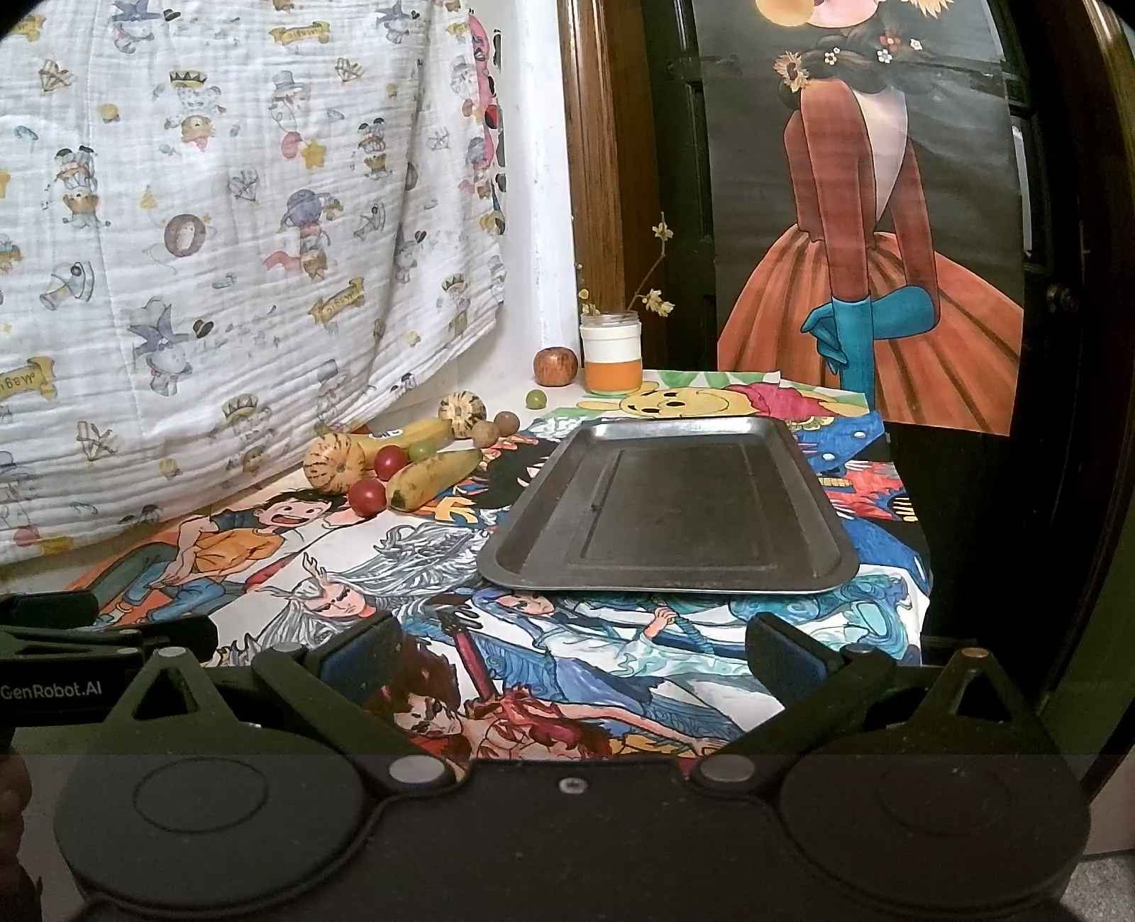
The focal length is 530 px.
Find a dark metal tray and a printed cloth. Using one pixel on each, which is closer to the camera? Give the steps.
Dark metal tray: at (636, 503), depth: about 37.9 cm
Printed cloth: at (254, 222), depth: about 34.0 cm
Comparison: 34.0 < 37.9
Closer to the camera: printed cloth
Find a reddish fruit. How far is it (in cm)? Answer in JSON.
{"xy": [368, 494], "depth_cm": 37.6}
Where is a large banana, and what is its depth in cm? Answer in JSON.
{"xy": [416, 484], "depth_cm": 37.9}
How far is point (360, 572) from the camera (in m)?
0.296
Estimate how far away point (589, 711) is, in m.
0.196
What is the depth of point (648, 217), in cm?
82.5
